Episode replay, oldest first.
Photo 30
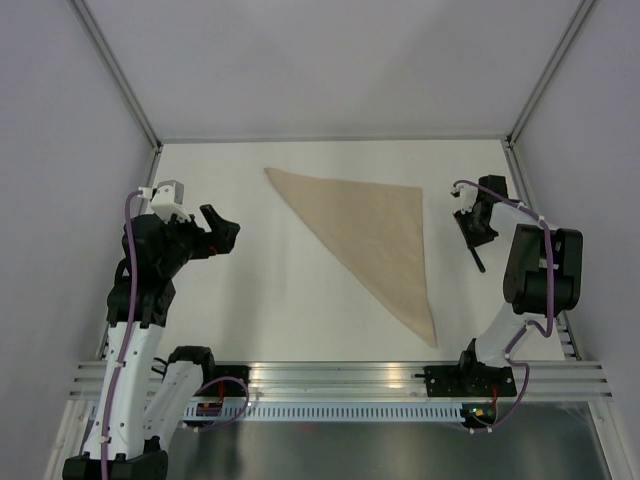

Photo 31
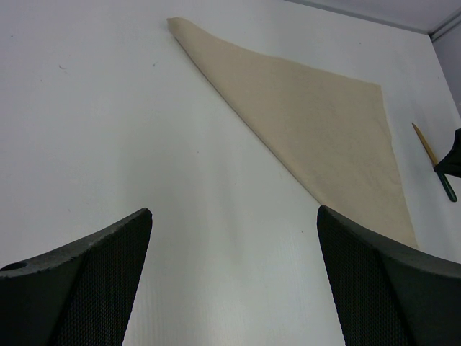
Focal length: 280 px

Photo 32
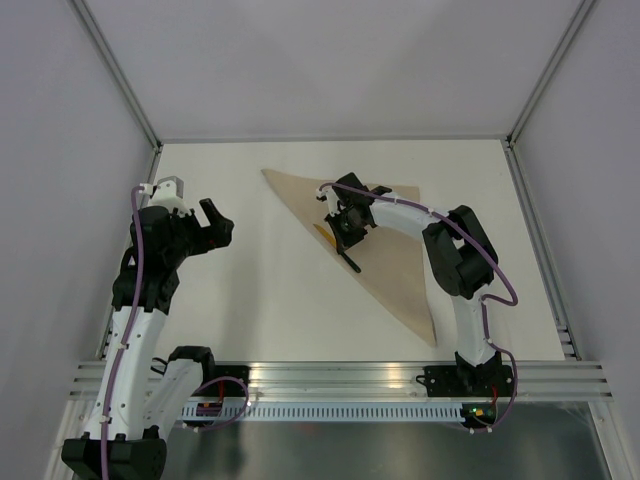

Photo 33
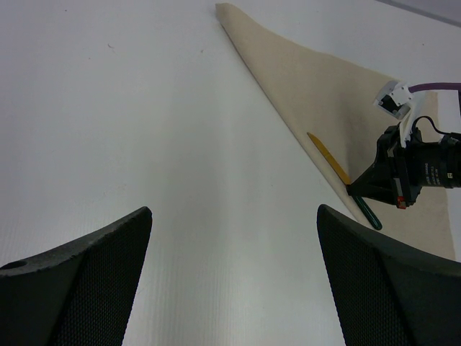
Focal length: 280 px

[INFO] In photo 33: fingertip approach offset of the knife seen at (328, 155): 23.9 centimeters.
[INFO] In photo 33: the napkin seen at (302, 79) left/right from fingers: 12.0 centimeters to the right.
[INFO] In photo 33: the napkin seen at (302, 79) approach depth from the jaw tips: 35.4 centimeters.
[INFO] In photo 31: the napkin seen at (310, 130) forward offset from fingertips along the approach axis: 32.1 centimeters.
